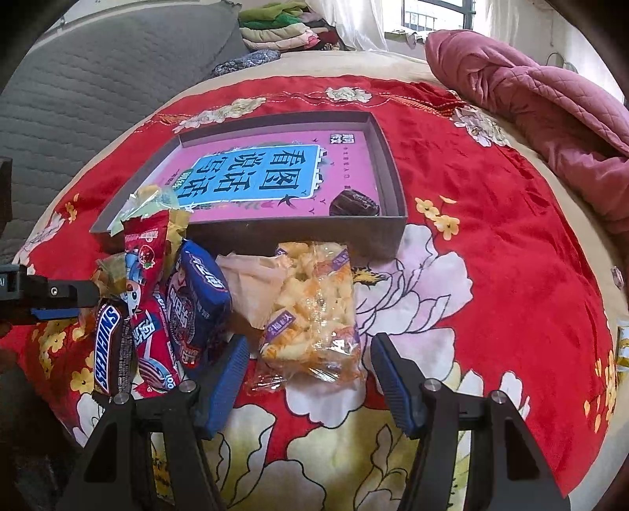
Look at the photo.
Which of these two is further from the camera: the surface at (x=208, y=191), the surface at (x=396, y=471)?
the surface at (x=208, y=191)

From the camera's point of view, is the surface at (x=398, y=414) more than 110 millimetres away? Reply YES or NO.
NO

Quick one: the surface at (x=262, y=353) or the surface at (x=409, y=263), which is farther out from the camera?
the surface at (x=409, y=263)

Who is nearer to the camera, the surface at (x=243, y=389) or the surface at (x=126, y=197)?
the surface at (x=243, y=389)

